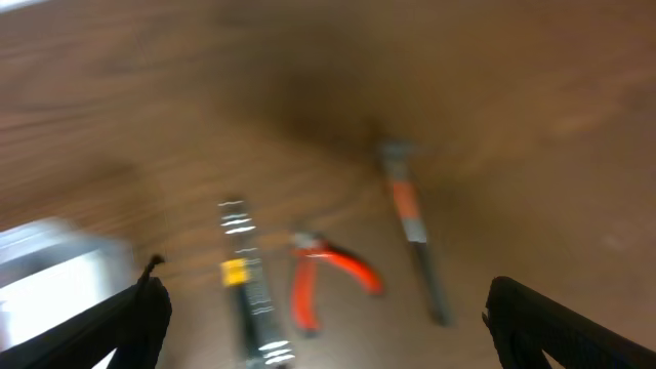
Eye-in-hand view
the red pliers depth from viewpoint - 32.6 centimeters
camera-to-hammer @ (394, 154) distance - 34.9 centimeters
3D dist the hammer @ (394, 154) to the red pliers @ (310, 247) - 13.0 centimeters
